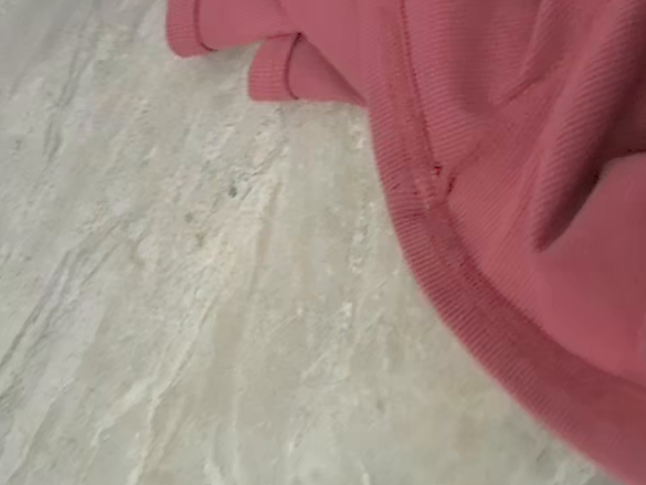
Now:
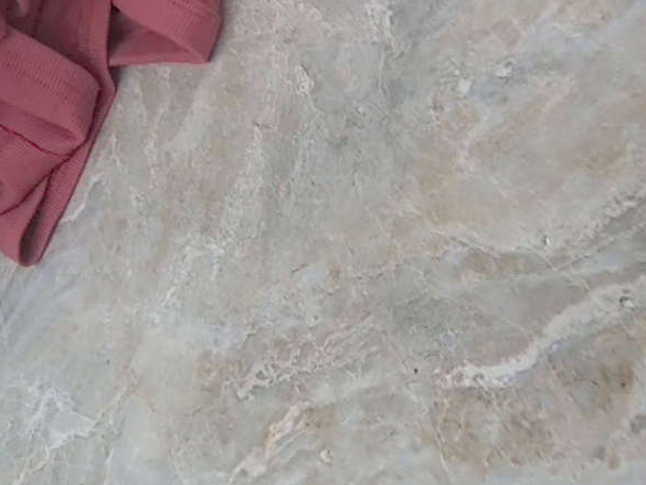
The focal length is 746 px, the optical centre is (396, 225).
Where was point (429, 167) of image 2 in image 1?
out of view
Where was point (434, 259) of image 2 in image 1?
out of view
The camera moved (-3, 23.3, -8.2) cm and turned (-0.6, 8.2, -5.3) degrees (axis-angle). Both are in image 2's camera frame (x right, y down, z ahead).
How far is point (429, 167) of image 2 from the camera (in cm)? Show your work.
In image 1: out of view, so can't triangulate
Depth by eye ≈ 28.3 cm
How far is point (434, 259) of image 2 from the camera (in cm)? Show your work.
In image 1: out of view, so can't triangulate
Depth by eye ≈ 27.5 cm
